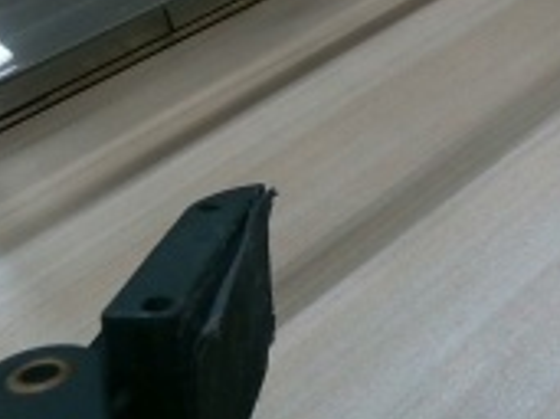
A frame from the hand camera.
Which is the more faraway one, the surface at x=145, y=309 or the surface at x=352, y=109? The surface at x=352, y=109.
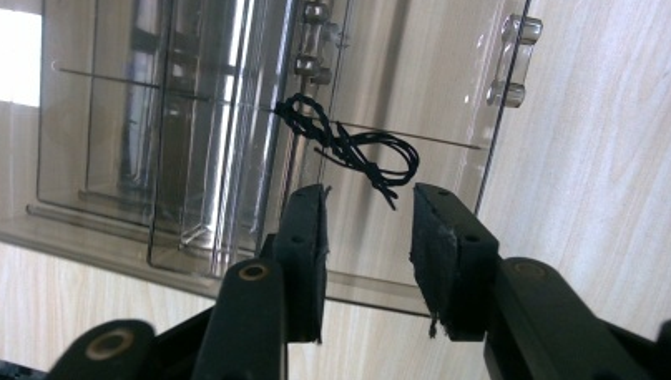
Which is the more faraway one, the surface at x=519, y=78 or the surface at x=4, y=216? The surface at x=4, y=216.
